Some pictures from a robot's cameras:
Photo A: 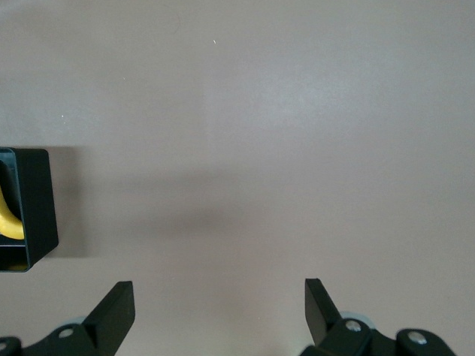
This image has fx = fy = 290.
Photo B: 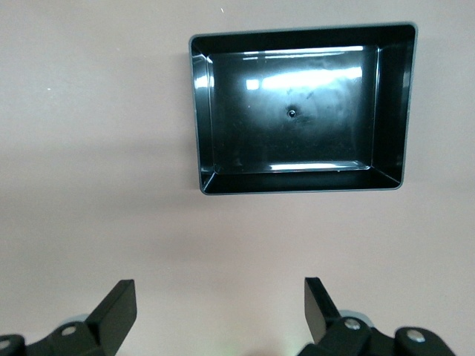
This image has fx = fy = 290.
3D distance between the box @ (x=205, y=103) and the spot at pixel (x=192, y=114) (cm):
3.9
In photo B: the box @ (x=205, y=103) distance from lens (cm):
51.0
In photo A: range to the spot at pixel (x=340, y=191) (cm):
60.7
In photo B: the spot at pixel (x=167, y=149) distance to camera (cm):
55.3
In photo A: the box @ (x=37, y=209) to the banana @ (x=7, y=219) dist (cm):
7.4
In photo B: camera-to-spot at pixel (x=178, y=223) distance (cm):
59.0
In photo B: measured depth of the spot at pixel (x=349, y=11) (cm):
48.3
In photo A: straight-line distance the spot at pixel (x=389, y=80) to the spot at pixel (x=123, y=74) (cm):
53.0
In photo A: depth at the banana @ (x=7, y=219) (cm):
58.9
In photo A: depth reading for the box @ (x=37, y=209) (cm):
57.9
